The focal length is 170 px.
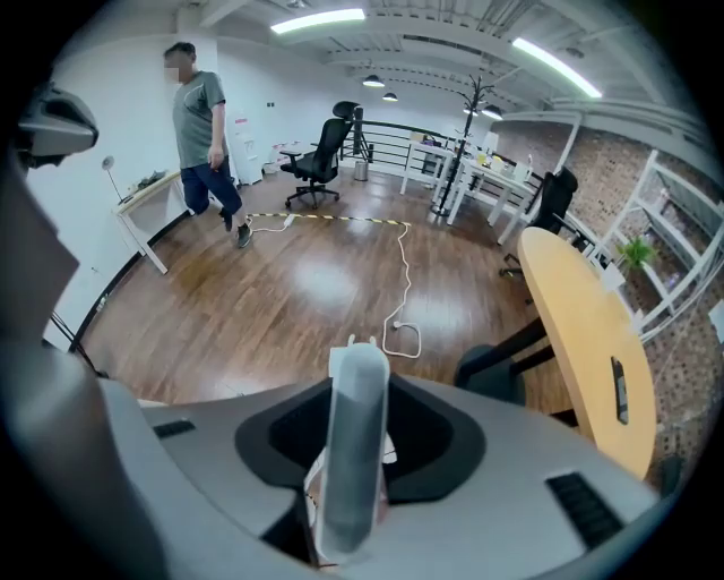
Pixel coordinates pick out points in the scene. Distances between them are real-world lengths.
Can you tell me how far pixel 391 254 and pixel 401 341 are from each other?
0.76 metres

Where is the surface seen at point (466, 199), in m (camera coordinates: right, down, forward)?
(1.966, -1.621, 2.644)

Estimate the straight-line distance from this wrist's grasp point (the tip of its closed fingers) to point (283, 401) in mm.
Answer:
48

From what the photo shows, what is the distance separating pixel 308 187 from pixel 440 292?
6.380 ft

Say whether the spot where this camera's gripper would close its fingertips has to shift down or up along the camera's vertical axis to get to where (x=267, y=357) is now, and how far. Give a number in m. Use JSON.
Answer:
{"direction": "down", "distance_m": 0.328}

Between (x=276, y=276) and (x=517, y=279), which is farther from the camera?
(x=517, y=279)

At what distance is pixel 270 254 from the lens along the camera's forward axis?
1.30m

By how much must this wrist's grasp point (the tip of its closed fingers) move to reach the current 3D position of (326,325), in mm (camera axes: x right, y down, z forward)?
(-195, 173, 857)

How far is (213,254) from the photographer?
1.26 meters

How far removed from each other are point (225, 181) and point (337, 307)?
125.2cm

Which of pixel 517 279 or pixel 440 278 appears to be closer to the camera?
pixel 440 278

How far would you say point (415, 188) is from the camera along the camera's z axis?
260.1 centimetres

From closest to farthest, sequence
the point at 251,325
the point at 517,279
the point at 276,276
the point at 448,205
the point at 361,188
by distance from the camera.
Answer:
1. the point at 251,325
2. the point at 276,276
3. the point at 517,279
4. the point at 448,205
5. the point at 361,188

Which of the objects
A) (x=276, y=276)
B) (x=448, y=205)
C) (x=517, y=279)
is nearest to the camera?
(x=276, y=276)

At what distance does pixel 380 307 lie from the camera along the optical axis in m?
1.07

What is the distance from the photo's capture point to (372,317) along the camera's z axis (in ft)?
3.35

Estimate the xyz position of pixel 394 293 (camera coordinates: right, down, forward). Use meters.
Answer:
(0.230, 0.047, 1.151)

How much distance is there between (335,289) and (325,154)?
133.6cm

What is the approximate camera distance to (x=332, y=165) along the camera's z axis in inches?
61.27

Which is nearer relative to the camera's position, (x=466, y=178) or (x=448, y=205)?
(x=466, y=178)

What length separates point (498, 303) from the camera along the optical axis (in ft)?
3.86

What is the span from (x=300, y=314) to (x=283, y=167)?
164.3 centimetres

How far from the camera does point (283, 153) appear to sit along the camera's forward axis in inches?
52.93

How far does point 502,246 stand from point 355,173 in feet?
8.11

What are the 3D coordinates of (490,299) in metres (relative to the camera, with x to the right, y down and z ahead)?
(1.064, 0.103, 1.191)

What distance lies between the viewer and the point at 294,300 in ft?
3.45

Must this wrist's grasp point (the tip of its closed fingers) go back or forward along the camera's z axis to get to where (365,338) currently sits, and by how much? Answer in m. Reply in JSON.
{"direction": "forward", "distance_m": 0.833}
